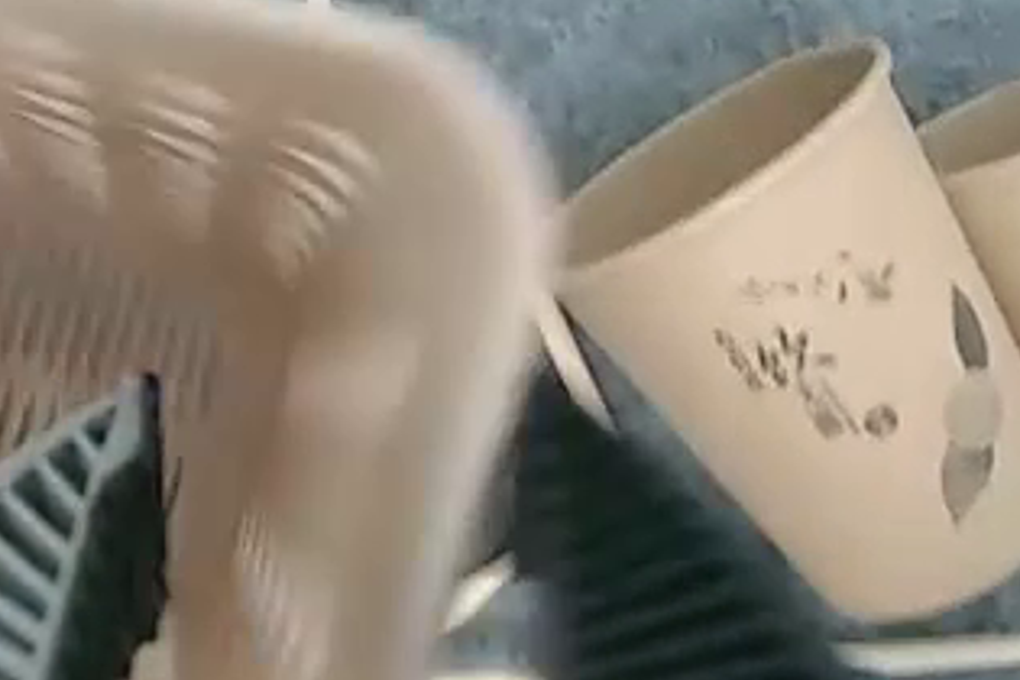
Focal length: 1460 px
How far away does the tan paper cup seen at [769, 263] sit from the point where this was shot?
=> about 226 mm
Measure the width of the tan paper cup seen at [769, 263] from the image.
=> about 55 mm
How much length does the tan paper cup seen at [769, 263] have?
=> about 107 mm
